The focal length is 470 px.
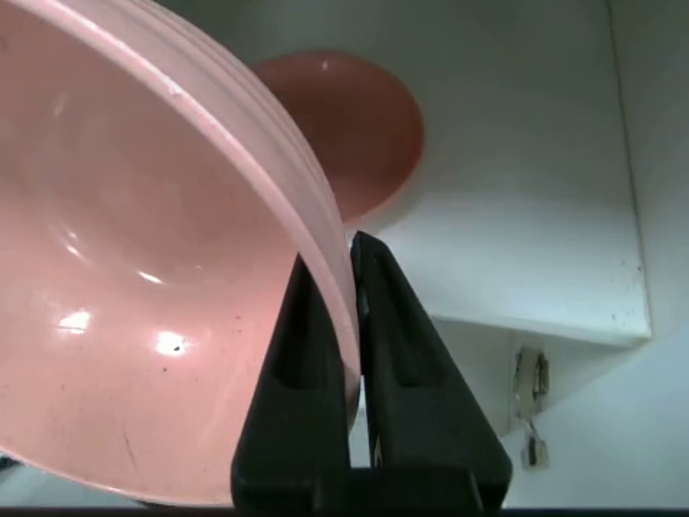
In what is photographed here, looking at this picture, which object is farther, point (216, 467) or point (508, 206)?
point (508, 206)

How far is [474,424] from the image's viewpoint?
73mm

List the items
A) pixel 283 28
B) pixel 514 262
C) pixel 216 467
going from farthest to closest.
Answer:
pixel 283 28, pixel 514 262, pixel 216 467

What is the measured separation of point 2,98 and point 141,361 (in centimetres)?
8.8

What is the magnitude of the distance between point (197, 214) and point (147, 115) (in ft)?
0.106

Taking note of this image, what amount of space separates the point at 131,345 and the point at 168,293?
0.022 meters

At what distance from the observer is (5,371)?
0.460 feet

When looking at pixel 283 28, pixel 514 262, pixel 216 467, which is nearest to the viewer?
pixel 216 467

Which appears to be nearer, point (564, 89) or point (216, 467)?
point (216, 467)

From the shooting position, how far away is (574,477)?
1.084 feet

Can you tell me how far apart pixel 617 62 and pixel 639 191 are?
12.5cm

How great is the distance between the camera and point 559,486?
0.356 m

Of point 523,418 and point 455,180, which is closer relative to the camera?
point 455,180

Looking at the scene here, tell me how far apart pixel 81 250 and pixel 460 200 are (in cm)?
22.1

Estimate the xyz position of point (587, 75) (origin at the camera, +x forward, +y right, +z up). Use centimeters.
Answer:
(34.7, 17.2, 13.0)

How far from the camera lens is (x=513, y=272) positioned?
0.274 meters

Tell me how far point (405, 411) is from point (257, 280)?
0.078m

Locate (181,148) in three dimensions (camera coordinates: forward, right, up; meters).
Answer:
(0.126, -0.045, 0.030)

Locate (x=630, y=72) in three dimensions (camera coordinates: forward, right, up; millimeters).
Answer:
(334, 194, 127)

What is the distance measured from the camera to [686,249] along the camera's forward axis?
236 millimetres

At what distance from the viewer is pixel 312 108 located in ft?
1.115

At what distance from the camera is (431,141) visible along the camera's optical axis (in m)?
0.324

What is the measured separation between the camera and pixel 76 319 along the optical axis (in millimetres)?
152
